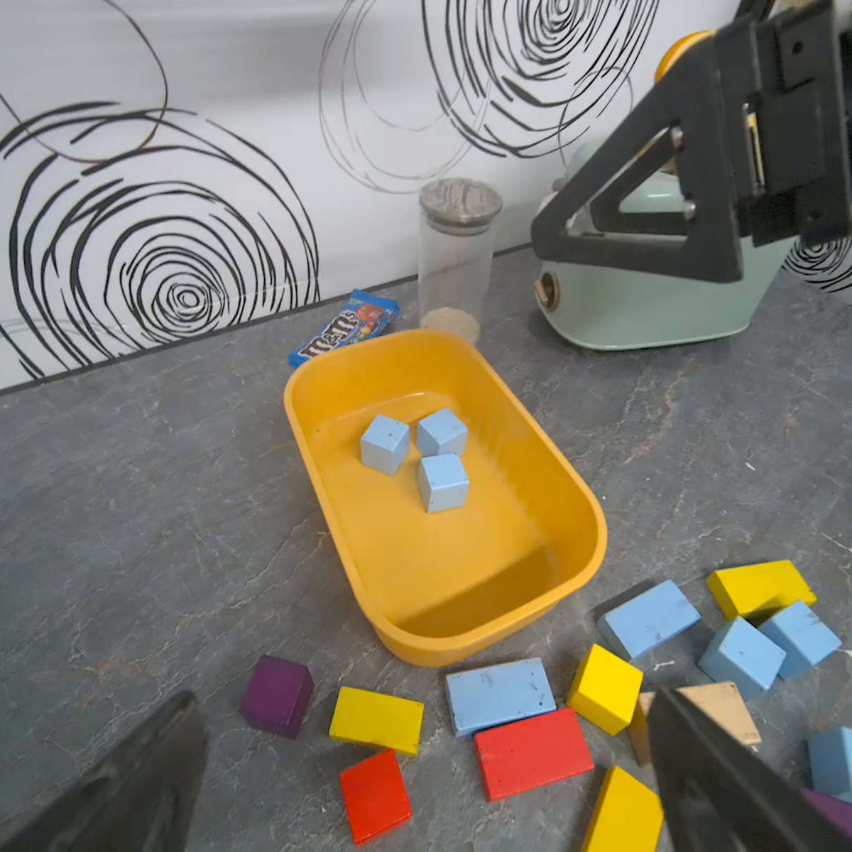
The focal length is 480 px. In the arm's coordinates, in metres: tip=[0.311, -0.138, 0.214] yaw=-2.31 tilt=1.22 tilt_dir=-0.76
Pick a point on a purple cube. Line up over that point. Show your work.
Purple cube: pixel (277, 693)
Where the gripper would land: (406, 818)
Error right in the image ≈ -0.071 m
Error up in the image ≈ 0.051 m
Image right, in the arm's axes = (cos(yaw), sin(yaw)) = (cos(-2.31), sin(-2.31)) = (-0.674, -0.739)
Image up, in the arm's axes = (-sin(yaw), cos(yaw)) = (0.739, -0.674)
Move = error right · image right + error up · image up = -0.071 · (-0.674, -0.739) + 0.051 · (0.739, -0.674) = (0.086, 0.018) m
New position = tip + move = (0.311, -0.138) + (0.086, 0.018) = (0.397, -0.120) m
Length of the move = √(0.086² + 0.018²) = 0.088 m
Lined up before moving (within 0.02 m)? 0.088 ≥ 0.02, so no
